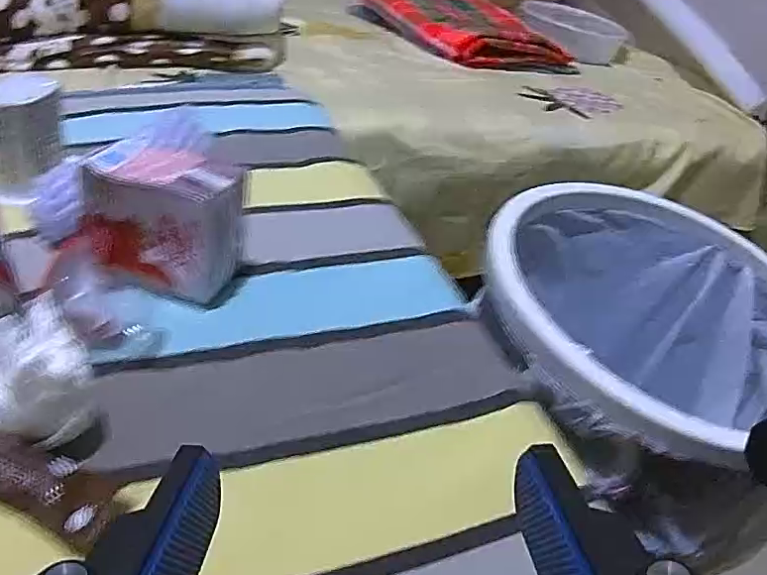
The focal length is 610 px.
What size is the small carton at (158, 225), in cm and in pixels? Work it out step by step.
Real size ≈ 6.2 cm
Opposite edges: (152, 288), (166, 147)
Size in the image = sqrt((166 - 152)^2 + (288 - 147)^2) = 142 px
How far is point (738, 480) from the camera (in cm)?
25.4
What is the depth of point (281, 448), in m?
0.207
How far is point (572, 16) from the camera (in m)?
1.193
